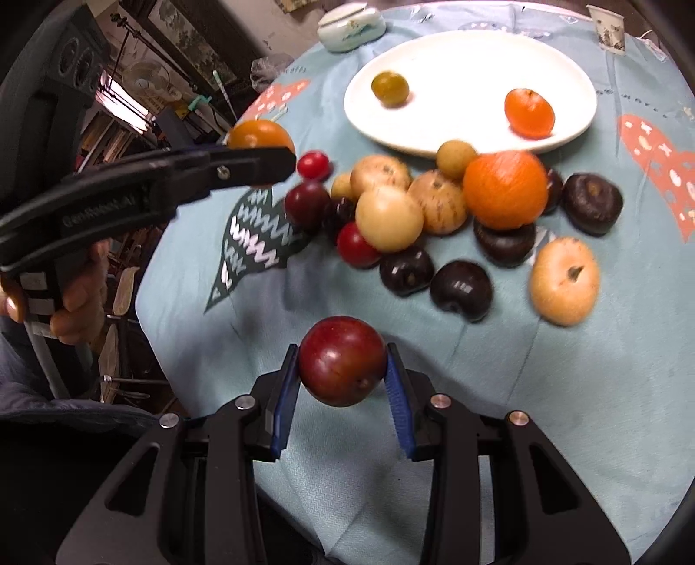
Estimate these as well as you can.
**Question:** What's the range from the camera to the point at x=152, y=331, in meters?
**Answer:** 0.300 meters.

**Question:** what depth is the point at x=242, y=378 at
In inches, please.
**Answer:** 7.7 inches.

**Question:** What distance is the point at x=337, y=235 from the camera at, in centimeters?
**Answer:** 18.5 centimeters.

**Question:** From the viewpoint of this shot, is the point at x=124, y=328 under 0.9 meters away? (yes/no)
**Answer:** No.

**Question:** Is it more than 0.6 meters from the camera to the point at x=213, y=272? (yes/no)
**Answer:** No.

